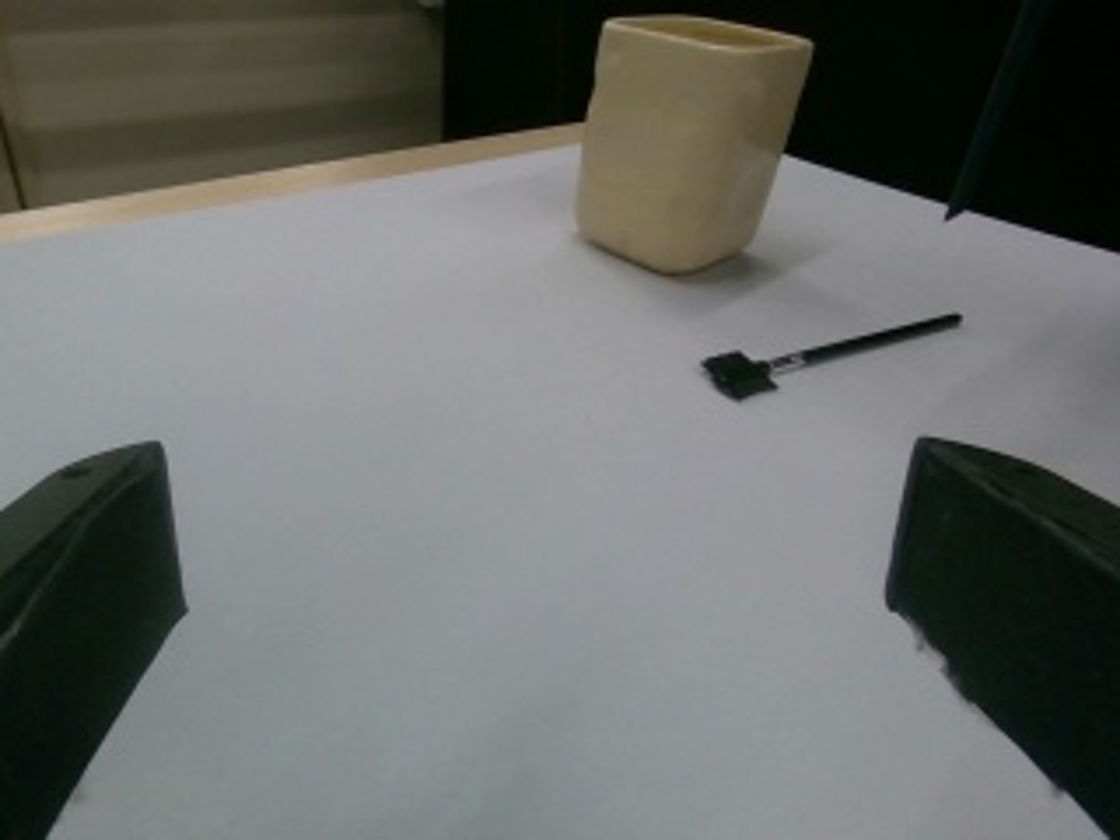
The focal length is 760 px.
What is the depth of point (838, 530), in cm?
24.2
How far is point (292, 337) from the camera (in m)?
0.316
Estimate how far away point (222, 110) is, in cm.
152.2
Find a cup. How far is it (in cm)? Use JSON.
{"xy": [698, 78], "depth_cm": 33.6}
